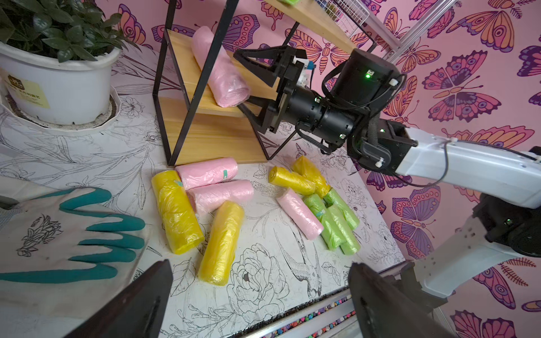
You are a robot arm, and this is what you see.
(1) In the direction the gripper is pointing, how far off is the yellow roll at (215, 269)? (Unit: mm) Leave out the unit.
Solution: 147
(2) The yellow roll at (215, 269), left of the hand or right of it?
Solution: left
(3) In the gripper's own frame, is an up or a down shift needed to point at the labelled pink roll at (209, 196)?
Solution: down
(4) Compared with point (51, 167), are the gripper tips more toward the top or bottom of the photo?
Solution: bottom
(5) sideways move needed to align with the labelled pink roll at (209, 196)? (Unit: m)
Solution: left: 0.102
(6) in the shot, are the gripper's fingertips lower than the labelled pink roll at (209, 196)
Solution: yes
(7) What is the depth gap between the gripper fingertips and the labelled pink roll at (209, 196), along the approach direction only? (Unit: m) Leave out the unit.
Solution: 0.245
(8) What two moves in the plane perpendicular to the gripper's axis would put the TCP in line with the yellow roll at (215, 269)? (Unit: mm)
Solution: left: 78 / down: 200
